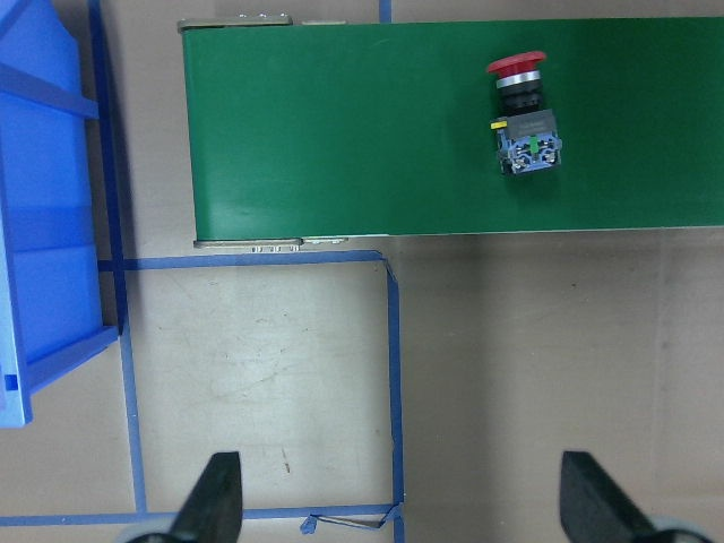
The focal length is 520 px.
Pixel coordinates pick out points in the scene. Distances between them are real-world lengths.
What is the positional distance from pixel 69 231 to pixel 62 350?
0.094m

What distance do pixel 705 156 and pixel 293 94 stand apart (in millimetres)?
306

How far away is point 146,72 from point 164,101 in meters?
0.027

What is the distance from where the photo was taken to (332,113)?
0.379 m

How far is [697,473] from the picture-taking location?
0.493 m

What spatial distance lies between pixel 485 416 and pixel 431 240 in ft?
0.561

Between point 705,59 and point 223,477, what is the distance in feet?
1.410

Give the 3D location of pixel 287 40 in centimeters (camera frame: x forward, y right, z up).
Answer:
(37.2, -5.5, 16.5)

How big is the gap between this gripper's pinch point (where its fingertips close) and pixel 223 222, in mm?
272

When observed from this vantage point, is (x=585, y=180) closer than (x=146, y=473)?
Yes

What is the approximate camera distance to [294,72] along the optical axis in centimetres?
37.5

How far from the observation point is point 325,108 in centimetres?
37.9

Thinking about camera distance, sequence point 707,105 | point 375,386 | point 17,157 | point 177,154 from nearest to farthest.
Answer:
point 17,157 → point 707,105 → point 177,154 → point 375,386

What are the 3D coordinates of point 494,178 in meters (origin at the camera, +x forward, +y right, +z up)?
(0.386, 0.096, 0.070)

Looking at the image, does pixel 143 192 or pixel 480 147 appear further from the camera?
pixel 143 192

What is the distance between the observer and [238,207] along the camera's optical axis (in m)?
0.386

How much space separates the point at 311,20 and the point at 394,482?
0.415 m

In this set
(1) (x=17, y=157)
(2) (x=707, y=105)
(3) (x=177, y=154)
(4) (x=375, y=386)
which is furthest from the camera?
(4) (x=375, y=386)

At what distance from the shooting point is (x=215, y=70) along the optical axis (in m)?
0.374

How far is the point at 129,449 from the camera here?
1.583 ft

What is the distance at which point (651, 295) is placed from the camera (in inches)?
18.49

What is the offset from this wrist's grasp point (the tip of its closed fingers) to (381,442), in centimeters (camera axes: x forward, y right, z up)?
(32.5, 0.3, -9.9)

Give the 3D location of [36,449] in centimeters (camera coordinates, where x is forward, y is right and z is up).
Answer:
(48.1, -30.2, -16.2)

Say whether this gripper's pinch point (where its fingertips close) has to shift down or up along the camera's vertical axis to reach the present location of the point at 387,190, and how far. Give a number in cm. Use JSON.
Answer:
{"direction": "up", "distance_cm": 11.9}

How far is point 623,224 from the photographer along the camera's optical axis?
1.283 feet

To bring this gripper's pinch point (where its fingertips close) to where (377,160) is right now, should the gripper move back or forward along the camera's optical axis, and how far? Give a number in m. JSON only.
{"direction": "forward", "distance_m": 0.223}

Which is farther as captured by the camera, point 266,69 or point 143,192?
point 143,192
